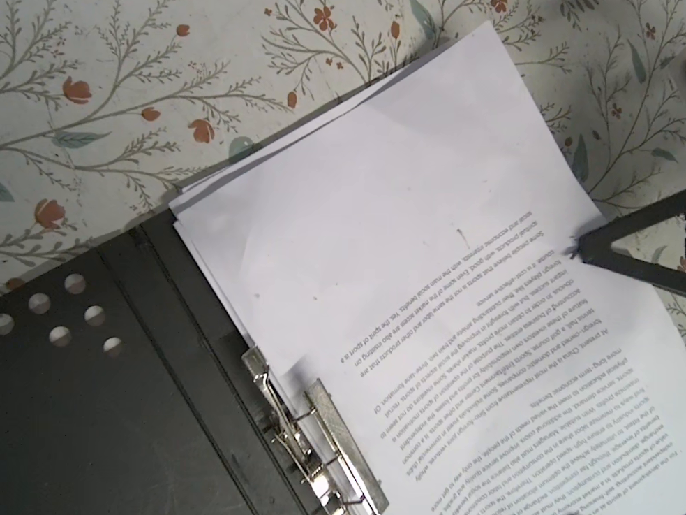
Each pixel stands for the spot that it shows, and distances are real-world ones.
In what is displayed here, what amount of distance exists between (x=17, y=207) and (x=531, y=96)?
1.036 ft

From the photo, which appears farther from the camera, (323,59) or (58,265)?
(323,59)

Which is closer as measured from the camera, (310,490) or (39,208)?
(39,208)

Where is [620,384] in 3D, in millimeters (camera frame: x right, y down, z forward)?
(176, 76, 306)

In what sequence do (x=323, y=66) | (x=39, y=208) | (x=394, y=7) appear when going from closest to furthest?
(x=39, y=208)
(x=323, y=66)
(x=394, y=7)

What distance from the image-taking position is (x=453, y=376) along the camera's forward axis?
27.5cm

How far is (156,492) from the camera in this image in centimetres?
19.9

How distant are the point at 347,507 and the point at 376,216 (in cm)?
14.2

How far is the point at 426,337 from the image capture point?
26.9 cm

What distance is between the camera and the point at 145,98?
0.220 m

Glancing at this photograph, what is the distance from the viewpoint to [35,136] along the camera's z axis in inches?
7.76

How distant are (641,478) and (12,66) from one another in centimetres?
40.7

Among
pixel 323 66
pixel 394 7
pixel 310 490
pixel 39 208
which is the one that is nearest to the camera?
pixel 39 208

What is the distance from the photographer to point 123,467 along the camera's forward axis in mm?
194

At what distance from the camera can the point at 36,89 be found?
0.654 feet

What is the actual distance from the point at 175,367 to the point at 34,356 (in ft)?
0.184

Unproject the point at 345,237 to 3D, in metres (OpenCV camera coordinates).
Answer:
(0.000, -0.009, 0.252)

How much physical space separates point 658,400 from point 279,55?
1.008ft

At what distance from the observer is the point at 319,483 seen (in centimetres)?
22.9

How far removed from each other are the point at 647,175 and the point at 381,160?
25.2 centimetres

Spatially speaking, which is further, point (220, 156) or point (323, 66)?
point (323, 66)

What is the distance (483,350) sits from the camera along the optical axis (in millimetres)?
285

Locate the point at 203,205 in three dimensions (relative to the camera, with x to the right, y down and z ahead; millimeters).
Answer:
(-65, -22, 216)
